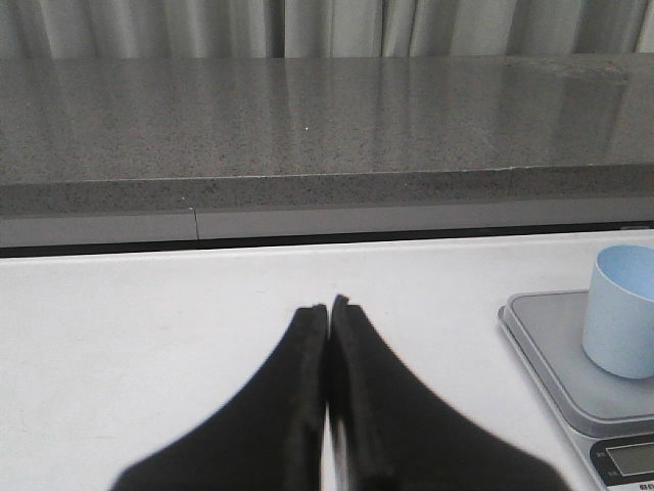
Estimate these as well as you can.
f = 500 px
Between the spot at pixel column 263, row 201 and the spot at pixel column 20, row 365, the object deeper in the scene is the spot at pixel column 263, row 201.
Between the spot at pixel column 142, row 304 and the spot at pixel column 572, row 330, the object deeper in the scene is the spot at pixel column 142, row 304.
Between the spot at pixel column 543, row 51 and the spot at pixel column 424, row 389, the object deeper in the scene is the spot at pixel column 543, row 51.
